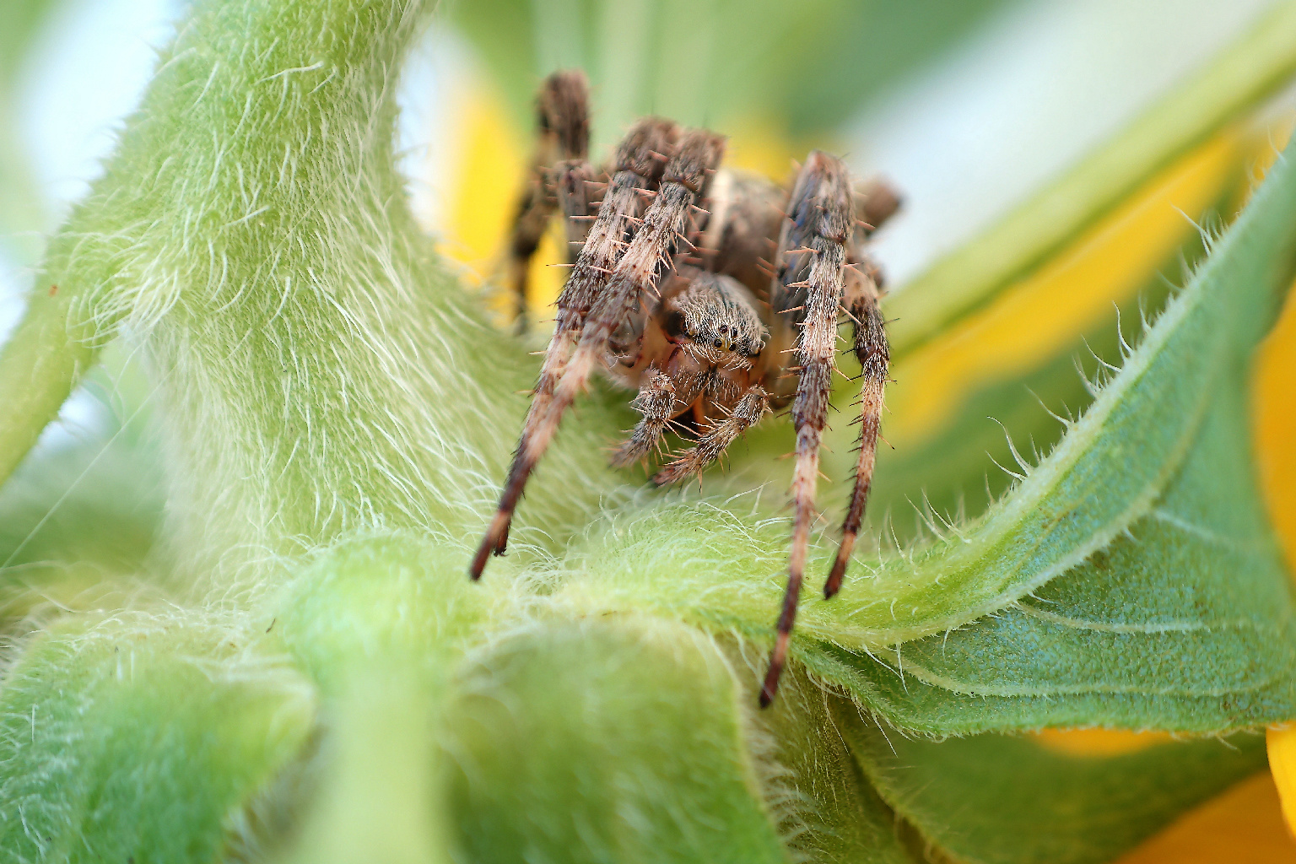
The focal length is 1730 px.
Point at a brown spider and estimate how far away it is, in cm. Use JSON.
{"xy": [699, 305], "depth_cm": 5.2}
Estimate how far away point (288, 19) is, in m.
0.042
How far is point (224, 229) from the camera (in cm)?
4.2
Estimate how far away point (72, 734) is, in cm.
3.9
